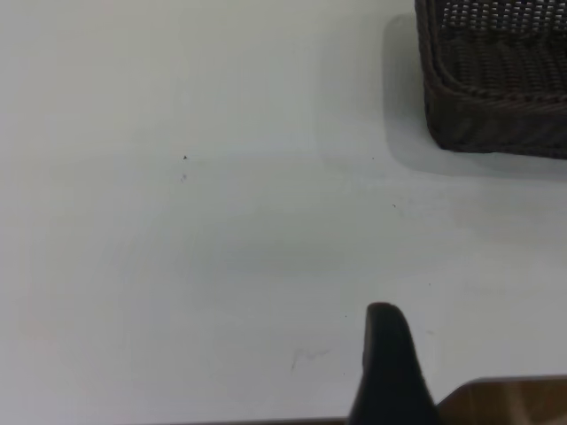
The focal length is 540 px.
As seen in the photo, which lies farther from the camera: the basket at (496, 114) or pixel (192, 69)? pixel (192, 69)
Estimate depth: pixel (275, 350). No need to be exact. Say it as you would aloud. four hundred twenty-three millimetres
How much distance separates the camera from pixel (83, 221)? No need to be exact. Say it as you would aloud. four hundred seventy millimetres
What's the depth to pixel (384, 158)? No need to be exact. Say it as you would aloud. five hundred five millimetres
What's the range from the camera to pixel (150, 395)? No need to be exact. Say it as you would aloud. four hundred seven millimetres
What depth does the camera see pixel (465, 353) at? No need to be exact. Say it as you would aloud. four hundred twenty-four millimetres
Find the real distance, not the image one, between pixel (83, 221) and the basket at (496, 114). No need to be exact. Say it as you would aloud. three hundred forty-nine millimetres
